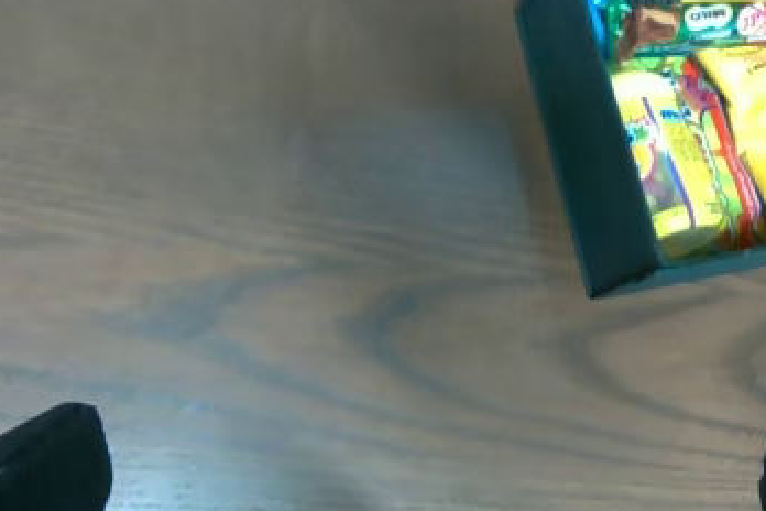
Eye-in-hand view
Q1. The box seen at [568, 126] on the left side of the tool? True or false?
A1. False.

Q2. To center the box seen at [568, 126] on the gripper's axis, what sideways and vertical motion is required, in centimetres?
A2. right by 7.5, then down by 6.8

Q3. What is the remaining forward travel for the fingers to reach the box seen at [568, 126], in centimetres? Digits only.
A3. 29.3

